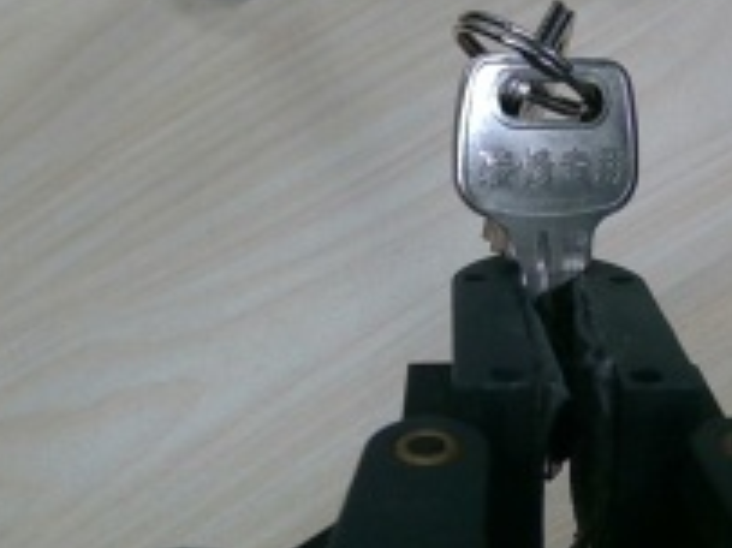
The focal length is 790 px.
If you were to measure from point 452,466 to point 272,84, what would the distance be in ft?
0.695

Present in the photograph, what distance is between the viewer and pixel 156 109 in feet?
0.875

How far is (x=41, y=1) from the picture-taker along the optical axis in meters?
0.283

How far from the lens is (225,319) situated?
247 mm

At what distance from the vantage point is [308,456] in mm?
234

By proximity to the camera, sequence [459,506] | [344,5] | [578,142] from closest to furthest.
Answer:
[459,506] → [578,142] → [344,5]

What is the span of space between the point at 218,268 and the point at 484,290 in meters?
0.155

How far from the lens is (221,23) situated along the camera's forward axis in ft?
0.885

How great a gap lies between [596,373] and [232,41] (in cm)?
21.6

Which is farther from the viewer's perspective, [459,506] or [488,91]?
[488,91]

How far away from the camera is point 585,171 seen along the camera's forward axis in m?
0.112

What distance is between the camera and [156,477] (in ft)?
0.787

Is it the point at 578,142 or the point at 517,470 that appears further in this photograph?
the point at 578,142

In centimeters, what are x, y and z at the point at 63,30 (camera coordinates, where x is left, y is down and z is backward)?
(10.0, -8.2, -27.9)

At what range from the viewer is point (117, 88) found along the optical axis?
271mm

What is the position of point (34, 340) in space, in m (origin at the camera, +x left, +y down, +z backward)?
(0.100, 0.020, -0.256)

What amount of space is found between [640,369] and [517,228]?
0.040m

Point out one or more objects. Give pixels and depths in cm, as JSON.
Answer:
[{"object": "key", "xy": [539, 160], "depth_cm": 11.2}]
